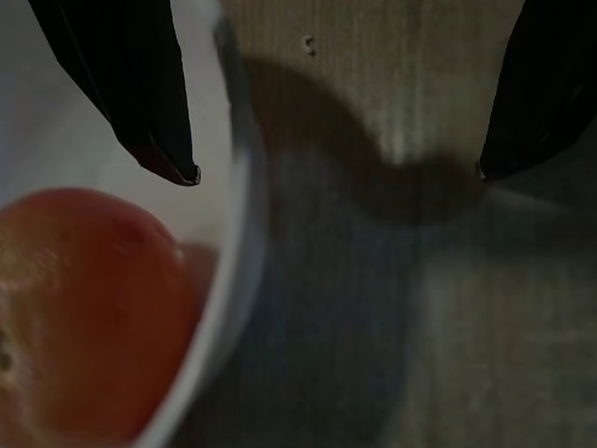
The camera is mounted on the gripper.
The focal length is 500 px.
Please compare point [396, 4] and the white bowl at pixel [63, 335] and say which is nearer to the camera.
the white bowl at pixel [63, 335]
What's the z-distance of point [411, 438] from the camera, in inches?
4.0 in
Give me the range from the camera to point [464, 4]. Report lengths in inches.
4.6 in
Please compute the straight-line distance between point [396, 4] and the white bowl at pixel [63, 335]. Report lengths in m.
0.108 m
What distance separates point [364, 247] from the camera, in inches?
4.5 in
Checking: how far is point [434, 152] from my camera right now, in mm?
114 mm
